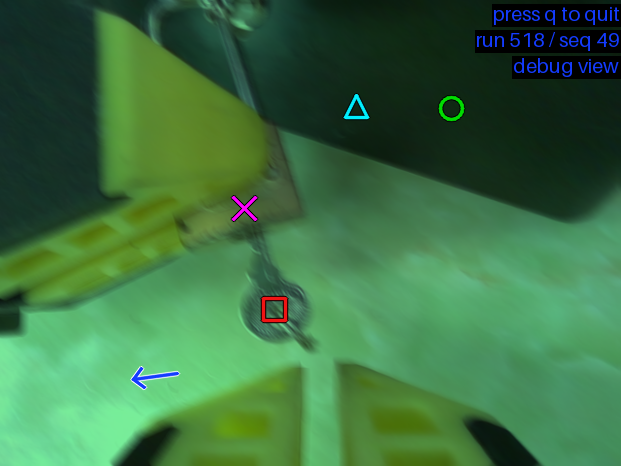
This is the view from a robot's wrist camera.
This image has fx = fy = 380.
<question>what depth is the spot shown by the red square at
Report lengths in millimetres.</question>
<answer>about 100 mm</answer>
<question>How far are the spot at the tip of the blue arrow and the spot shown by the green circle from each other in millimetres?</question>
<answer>about 147 mm</answer>
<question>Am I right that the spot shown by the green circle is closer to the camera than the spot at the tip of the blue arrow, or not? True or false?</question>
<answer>true</answer>
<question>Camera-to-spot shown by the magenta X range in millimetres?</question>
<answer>about 88 mm</answer>
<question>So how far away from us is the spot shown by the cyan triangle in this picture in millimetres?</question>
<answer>about 136 mm</answer>
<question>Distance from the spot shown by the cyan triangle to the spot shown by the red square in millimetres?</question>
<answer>about 80 mm</answer>
